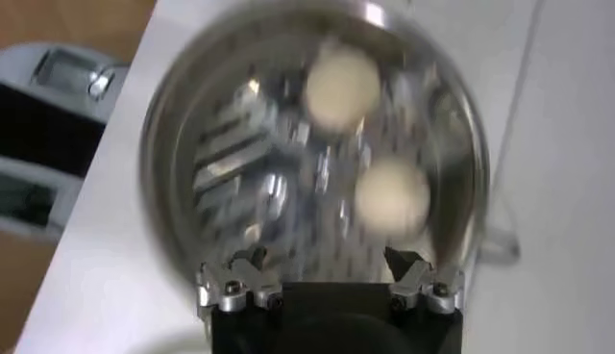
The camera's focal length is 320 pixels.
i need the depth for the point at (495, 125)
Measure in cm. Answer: Roughly 52.9 centimetres.
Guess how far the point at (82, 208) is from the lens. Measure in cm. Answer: Estimated at 43.2 centimetres.
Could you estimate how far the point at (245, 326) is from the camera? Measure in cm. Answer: The camera is 13.2 centimetres from the point at (245, 326).
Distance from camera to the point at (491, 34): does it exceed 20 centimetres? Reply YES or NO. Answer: YES
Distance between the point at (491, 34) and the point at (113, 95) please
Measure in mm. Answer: It's about 1015 millimetres.
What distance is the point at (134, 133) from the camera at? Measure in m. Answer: It's 0.450 metres away.
